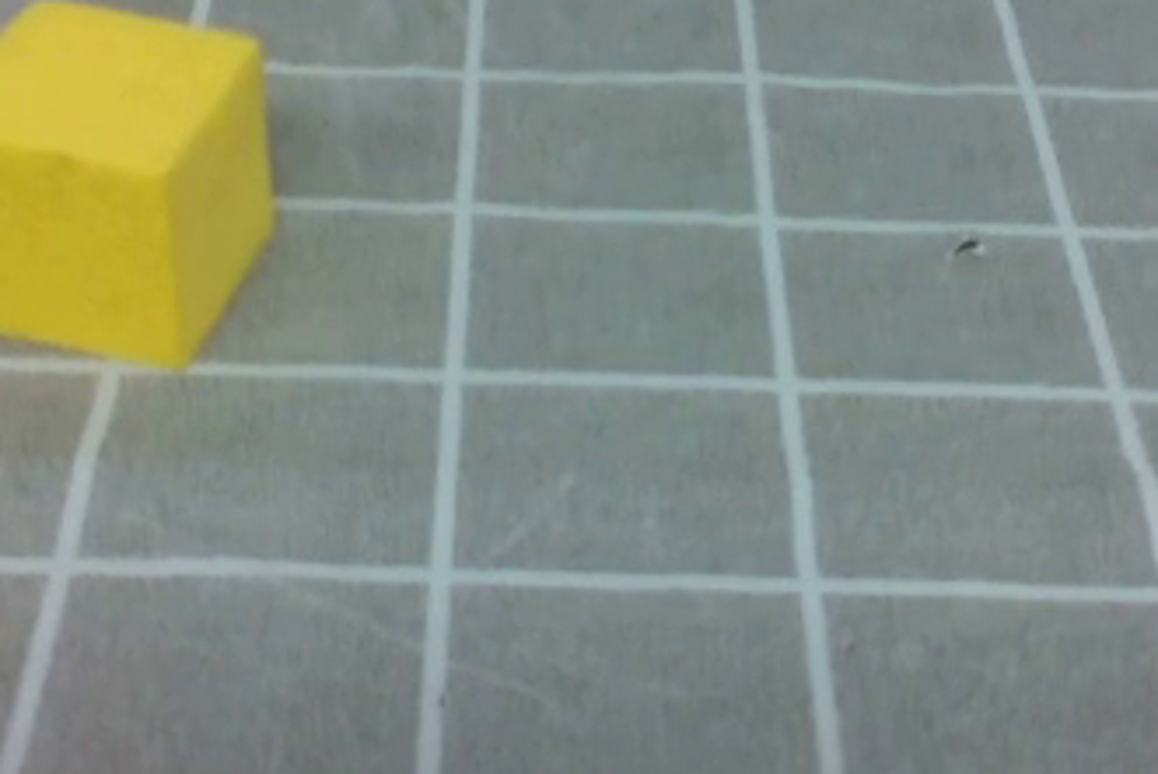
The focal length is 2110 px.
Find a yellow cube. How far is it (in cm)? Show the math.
Location: (99, 169)
Edges: (65, 346), (131, 16)
Size in the image = √((131 - 65)² + (346 - 16)²) = 337 px
Actual size ≈ 4.9 cm
Distance from the camera = focal length × actual size / size in the image = 2110 × 4.9 / 337 = 30.7 cm
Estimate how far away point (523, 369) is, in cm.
30.9
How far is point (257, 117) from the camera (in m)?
0.31
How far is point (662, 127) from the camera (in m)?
0.36
